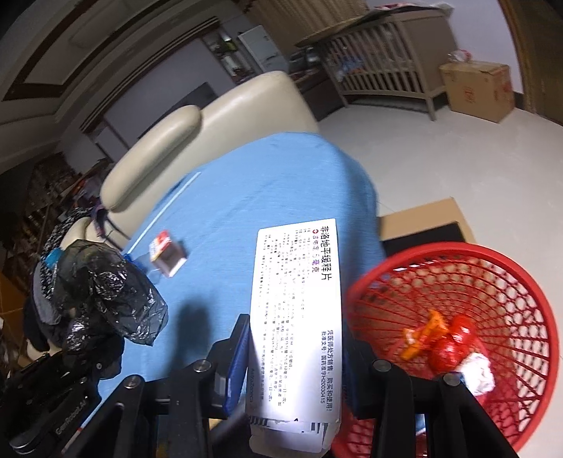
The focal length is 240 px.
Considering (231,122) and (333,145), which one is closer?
(333,145)

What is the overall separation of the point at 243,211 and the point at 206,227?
8.8 centimetres

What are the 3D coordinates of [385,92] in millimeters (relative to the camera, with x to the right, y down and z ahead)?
(859, -1186, 1667)

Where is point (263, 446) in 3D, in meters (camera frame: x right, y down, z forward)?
(-0.009, 0.095, 0.074)

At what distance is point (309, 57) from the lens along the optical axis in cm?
282.0

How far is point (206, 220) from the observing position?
1.482 ft

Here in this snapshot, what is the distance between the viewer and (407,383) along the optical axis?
0.056 metres

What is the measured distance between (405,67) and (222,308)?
6.156ft

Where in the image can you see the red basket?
[519, 293]

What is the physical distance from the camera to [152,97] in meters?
3.571

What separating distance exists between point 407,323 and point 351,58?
2.238 metres

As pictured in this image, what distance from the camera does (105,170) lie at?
127.15 inches

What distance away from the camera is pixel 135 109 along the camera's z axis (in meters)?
3.538

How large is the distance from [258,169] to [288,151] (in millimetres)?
73

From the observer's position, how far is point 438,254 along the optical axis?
20.9 centimetres

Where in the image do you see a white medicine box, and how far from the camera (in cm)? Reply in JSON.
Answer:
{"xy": [295, 313], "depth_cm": 9.9}

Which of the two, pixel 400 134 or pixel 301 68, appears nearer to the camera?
pixel 400 134

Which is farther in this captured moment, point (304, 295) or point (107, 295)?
point (107, 295)

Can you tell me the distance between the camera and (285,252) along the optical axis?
12.1 centimetres
